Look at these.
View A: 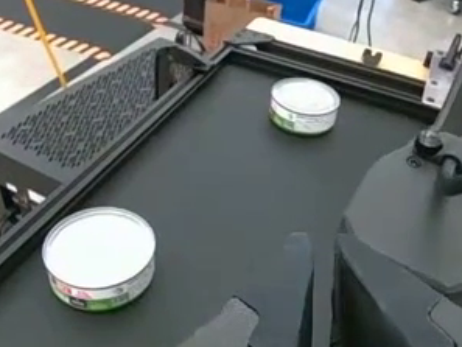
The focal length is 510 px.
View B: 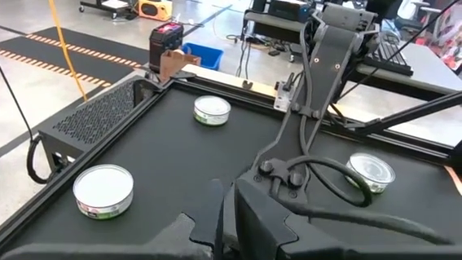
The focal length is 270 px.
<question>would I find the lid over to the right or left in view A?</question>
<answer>Left</answer>
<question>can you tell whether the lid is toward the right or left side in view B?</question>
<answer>Left</answer>
